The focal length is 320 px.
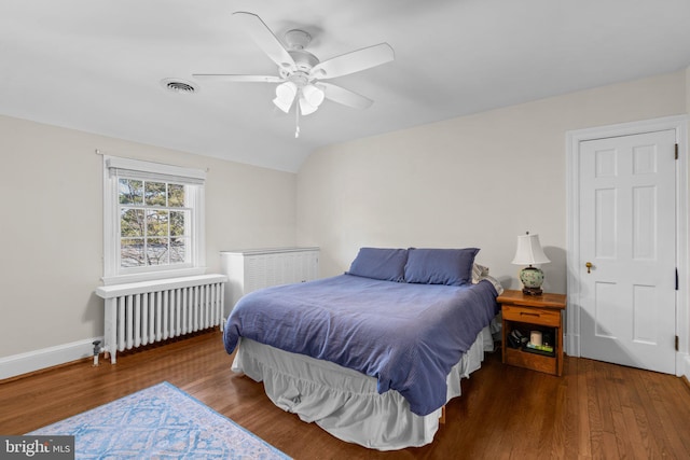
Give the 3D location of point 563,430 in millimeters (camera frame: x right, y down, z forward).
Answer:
(1281, 1177, 1896)

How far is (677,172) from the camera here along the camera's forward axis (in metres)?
2.55

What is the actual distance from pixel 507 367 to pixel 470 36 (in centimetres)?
258

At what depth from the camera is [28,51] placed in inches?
84.4

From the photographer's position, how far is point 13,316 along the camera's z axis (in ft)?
8.63

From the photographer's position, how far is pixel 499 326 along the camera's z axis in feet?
10.5

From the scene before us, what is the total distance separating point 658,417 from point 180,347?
12.6ft

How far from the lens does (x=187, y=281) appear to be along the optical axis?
3439 mm

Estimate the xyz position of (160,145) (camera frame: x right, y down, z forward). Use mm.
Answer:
(-2013, -916, 3518)

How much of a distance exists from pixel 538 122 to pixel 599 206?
3.14ft

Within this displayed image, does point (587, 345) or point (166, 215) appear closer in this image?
point (587, 345)

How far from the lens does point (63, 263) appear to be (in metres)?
2.89

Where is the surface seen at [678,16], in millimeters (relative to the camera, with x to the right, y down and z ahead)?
(1961, -1255, 1898)

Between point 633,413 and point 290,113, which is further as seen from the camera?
point 290,113

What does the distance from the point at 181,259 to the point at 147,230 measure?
518 mm

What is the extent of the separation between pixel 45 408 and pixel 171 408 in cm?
85

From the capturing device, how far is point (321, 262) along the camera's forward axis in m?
4.82

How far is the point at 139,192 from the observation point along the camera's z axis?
3.45 metres

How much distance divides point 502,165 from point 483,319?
1.64 metres

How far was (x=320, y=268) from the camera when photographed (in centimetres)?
482

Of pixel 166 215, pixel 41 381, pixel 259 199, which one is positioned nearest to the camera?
pixel 41 381

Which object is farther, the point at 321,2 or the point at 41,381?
the point at 41,381

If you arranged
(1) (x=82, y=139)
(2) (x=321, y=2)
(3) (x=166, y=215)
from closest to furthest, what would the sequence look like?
(2) (x=321, y=2)
(1) (x=82, y=139)
(3) (x=166, y=215)
